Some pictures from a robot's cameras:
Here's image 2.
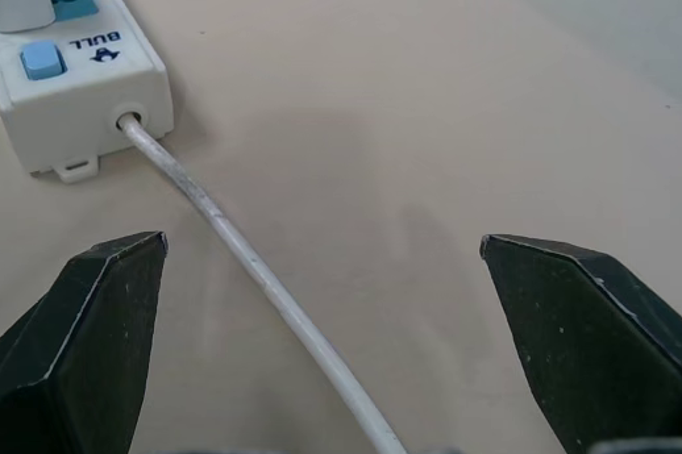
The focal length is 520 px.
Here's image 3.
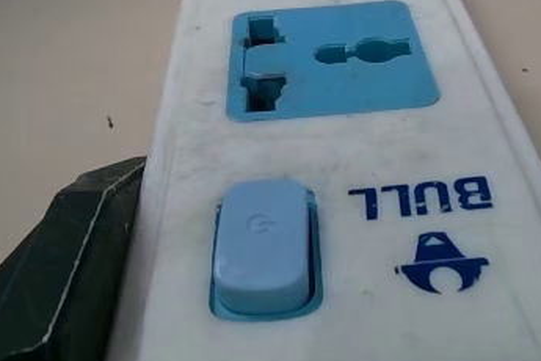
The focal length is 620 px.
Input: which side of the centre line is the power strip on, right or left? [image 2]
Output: Left.
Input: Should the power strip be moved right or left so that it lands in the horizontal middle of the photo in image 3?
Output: Left.
